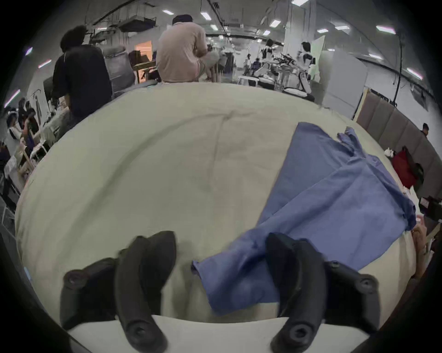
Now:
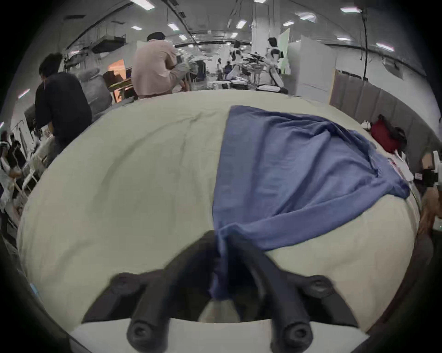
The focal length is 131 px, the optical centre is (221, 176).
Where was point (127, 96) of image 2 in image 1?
[151, 77]
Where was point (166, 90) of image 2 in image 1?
[192, 78]
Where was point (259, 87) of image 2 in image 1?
[286, 90]
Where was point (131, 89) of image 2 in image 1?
[155, 72]
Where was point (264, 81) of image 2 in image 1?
[292, 84]
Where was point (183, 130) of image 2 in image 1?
[216, 130]
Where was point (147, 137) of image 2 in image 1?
[172, 130]
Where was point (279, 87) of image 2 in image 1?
[306, 93]
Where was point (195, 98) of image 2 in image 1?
[226, 92]
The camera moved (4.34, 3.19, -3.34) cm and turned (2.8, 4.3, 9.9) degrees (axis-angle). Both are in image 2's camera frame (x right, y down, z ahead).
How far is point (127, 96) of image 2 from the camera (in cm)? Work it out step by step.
Same point in image 1: (151, 77)
Lens distortion: too large to triangulate
Depth by eye ≈ 127.3 cm
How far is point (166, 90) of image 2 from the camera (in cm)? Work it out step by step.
Same point in image 1: (192, 78)
Lens distortion: too large to triangulate
Depth by eye ≈ 100.1 cm
